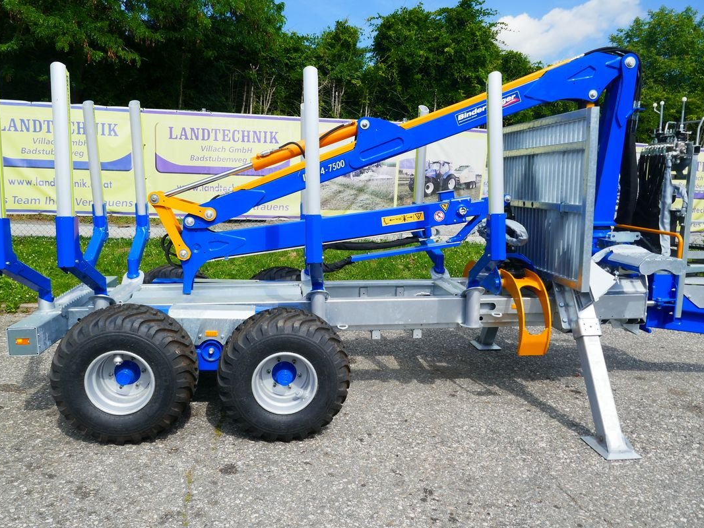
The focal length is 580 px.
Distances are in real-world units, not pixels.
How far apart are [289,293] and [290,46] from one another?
21166 millimetres

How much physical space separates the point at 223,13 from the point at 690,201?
18273 mm

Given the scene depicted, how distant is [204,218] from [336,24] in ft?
78.0

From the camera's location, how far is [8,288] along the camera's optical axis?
7.50 meters

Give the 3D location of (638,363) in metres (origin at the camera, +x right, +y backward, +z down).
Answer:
(2.82, -5.71, 0.98)

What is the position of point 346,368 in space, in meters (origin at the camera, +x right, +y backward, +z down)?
(-0.03, -3.76, 0.68)

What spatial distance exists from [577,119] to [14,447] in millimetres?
4357

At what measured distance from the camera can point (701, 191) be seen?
475 centimetres

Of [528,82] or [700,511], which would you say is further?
[528,82]

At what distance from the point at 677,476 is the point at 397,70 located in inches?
925

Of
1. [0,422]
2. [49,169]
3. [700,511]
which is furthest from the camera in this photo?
[49,169]

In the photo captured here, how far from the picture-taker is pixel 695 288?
4.84 m

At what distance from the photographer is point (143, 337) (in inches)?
140

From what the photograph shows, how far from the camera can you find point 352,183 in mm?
10977

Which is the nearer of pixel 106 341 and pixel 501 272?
pixel 106 341

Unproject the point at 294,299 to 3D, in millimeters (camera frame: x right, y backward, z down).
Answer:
(-436, -4367, 267)

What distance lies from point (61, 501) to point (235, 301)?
1.73 metres

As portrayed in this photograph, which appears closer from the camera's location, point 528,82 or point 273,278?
point 528,82

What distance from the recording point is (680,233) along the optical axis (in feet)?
15.6

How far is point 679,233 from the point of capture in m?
4.76

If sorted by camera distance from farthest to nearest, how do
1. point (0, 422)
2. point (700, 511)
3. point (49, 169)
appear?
point (49, 169)
point (0, 422)
point (700, 511)

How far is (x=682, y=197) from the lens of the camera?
15.4 ft

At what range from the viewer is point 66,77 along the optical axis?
3512 mm
